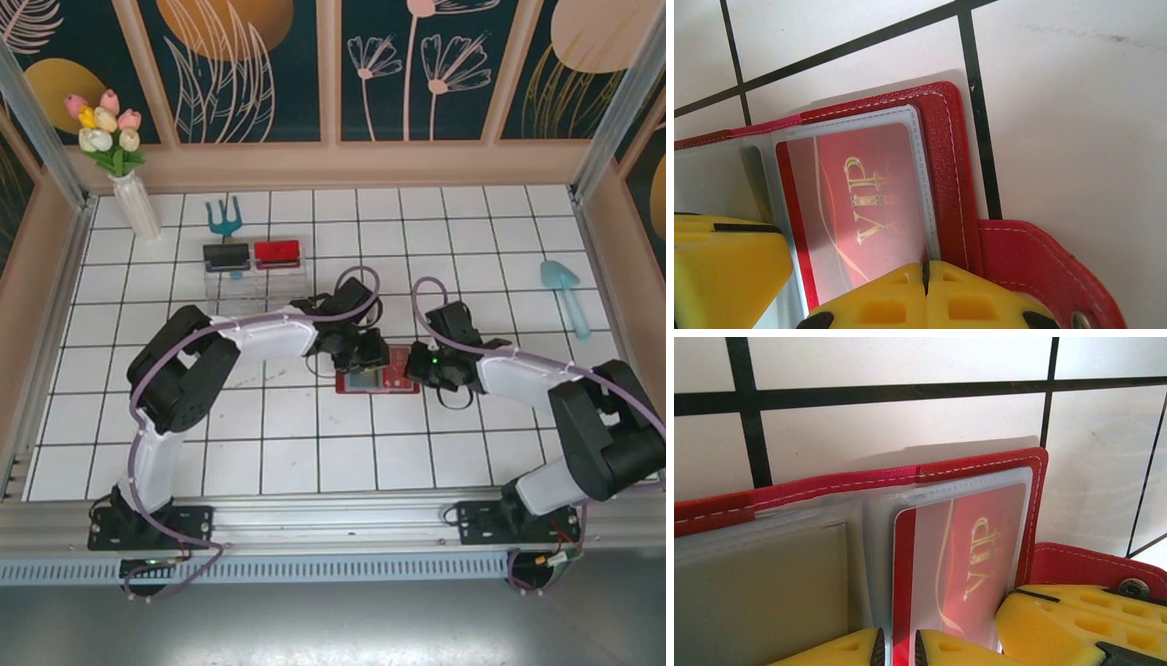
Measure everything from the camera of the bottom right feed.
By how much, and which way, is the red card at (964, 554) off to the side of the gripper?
right by 0.020 m
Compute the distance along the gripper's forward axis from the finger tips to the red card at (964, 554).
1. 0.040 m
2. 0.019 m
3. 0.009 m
2
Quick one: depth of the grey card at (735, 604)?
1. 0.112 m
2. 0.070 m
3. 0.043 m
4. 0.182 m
2
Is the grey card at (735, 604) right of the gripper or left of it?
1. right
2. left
2
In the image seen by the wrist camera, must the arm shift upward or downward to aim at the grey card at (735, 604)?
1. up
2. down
1
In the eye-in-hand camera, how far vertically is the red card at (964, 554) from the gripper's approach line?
up by 0.018 m
